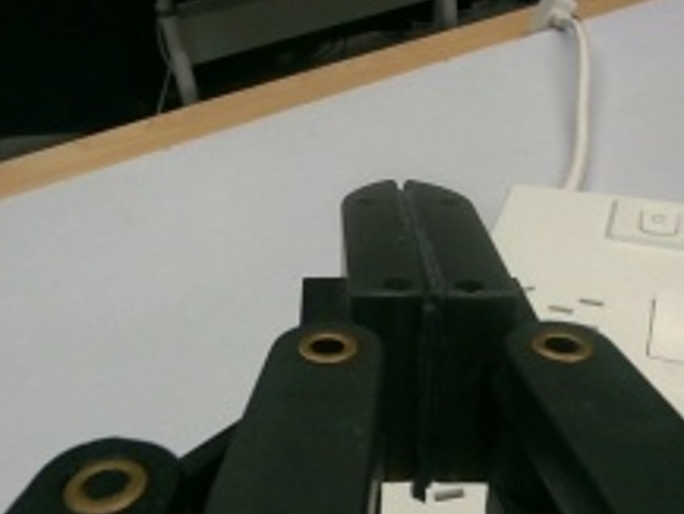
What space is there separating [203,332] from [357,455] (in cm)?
22.4

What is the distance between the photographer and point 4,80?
5.813ft

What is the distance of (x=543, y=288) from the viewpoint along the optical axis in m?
0.24

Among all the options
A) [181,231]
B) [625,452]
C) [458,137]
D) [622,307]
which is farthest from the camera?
[458,137]

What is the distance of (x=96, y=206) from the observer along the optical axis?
37.4 centimetres

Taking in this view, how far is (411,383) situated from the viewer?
0.09m

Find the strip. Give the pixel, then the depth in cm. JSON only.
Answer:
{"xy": [631, 320], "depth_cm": 22.1}

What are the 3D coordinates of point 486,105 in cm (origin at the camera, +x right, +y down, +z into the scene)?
(8.8, -9.1, 41.3)

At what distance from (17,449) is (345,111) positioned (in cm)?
27.3

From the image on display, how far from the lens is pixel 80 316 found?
0.30 metres

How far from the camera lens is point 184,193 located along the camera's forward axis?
37.2 cm

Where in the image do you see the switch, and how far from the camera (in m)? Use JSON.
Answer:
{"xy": [660, 228], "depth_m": 0.255}

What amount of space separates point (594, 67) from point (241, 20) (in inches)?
58.66

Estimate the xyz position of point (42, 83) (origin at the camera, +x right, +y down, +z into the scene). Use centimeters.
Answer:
(-77.9, -45.1, 178.9)

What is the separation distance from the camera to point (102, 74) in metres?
1.80

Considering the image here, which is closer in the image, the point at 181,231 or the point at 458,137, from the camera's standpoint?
the point at 181,231

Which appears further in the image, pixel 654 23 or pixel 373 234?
pixel 654 23

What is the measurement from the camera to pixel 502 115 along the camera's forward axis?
400 millimetres

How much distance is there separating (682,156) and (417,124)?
5.66 inches
